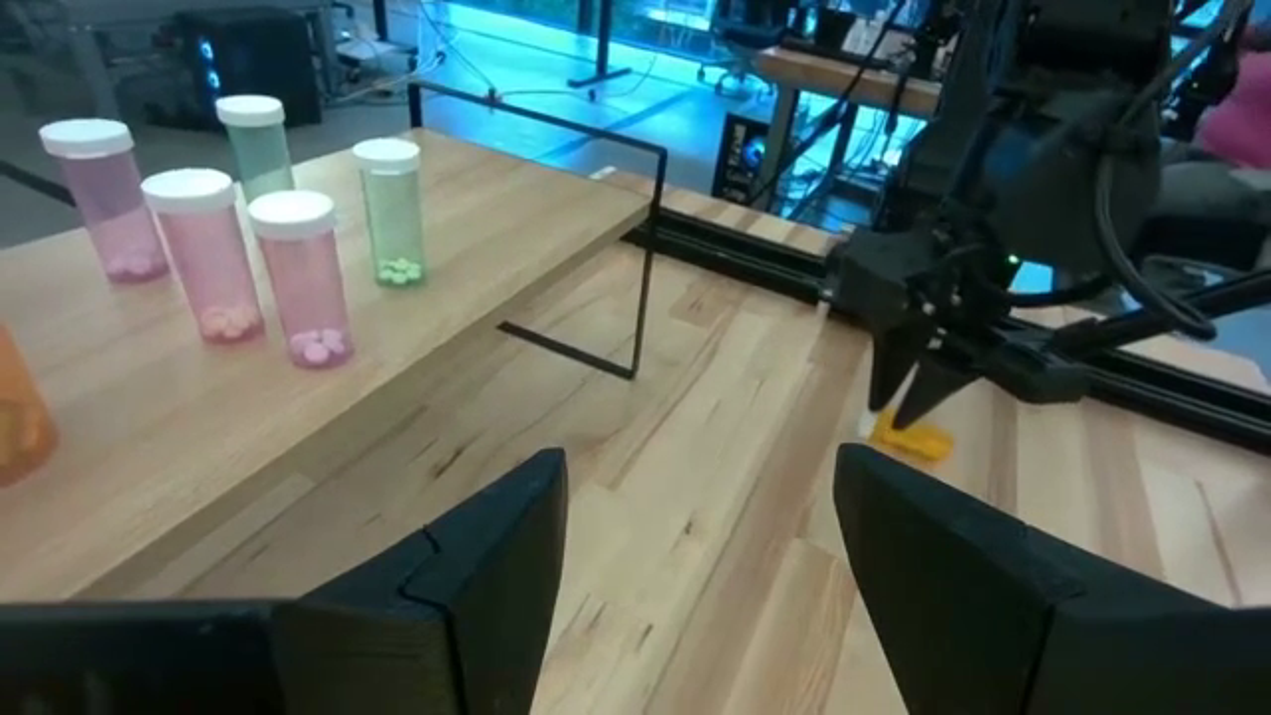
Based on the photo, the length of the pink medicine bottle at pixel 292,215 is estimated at 6.6 cm.
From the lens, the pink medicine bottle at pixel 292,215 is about 21.2 cm away.
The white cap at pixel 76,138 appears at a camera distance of 23.9 cm.
